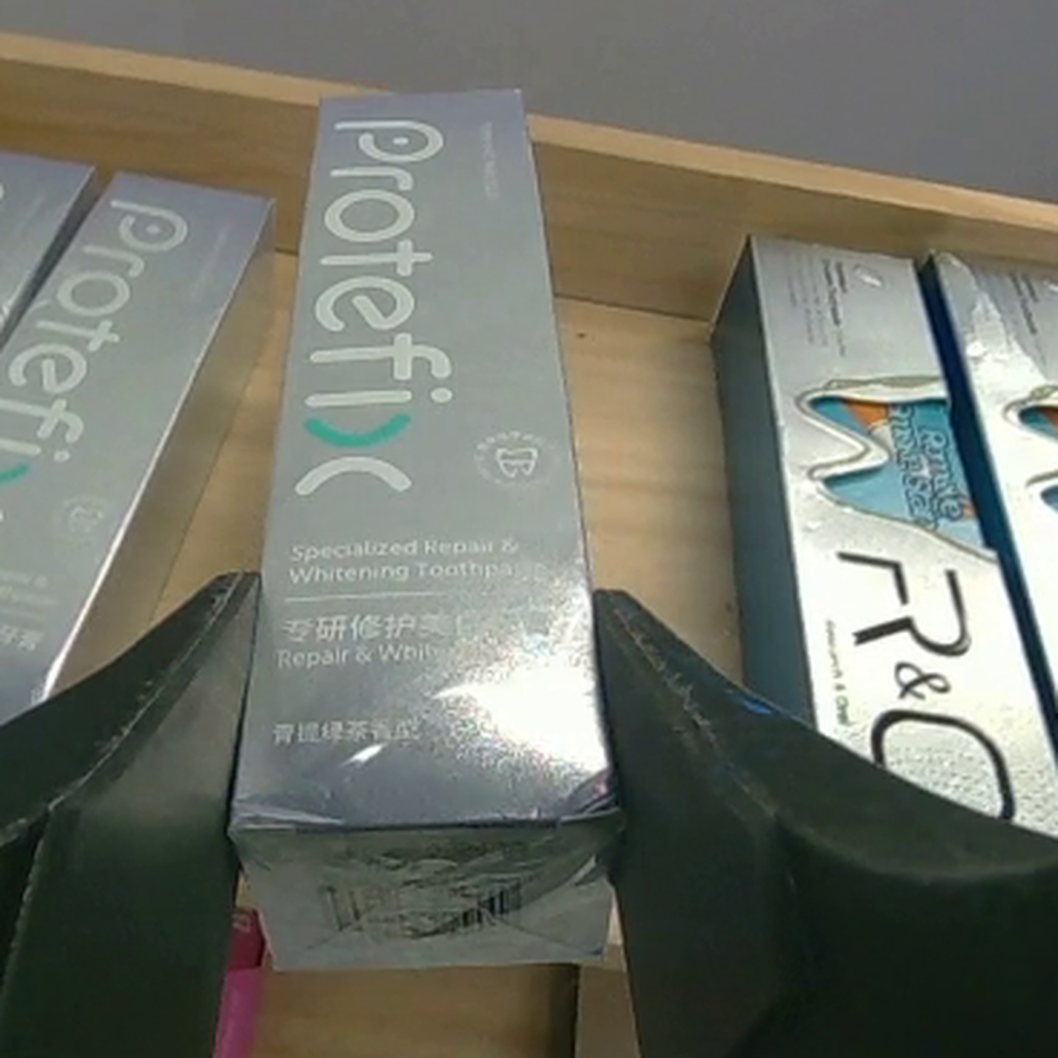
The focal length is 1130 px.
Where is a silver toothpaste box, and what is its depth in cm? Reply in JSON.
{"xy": [421, 792], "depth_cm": 12.1}
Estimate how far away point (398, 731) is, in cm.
12.6
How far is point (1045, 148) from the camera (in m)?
0.535
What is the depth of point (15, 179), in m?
0.283
